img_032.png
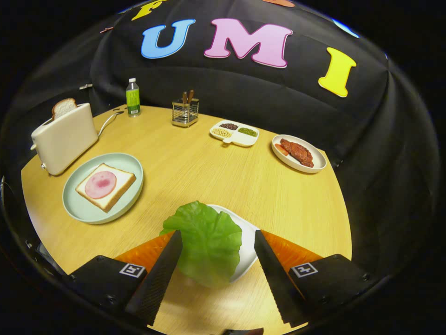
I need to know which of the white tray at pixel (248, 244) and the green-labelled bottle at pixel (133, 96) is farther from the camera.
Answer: My answer is the green-labelled bottle.
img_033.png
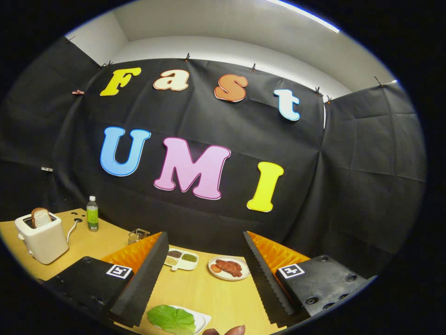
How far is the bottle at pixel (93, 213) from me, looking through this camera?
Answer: Depth: 496 millimetres.
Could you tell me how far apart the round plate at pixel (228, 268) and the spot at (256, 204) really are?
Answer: Just about 413 millimetres.
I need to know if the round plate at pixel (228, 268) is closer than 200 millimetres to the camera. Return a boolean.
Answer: false
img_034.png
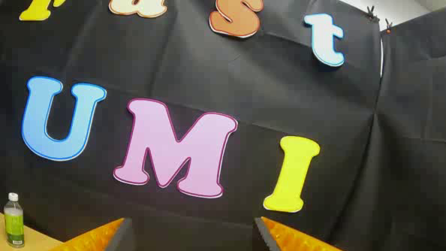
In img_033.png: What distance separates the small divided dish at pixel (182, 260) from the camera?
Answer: The depth is 529 millimetres.
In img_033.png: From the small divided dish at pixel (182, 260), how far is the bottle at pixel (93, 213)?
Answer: Approximately 498 millimetres.
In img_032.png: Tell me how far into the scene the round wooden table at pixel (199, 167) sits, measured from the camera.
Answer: 368 millimetres, roughly.
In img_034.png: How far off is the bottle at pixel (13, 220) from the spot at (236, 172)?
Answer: That's roughly 730 millimetres.
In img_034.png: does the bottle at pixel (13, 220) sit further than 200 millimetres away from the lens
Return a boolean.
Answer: true
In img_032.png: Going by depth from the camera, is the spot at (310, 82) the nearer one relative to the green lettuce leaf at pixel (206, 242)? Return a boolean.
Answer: false
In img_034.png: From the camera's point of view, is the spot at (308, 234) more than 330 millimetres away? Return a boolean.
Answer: true
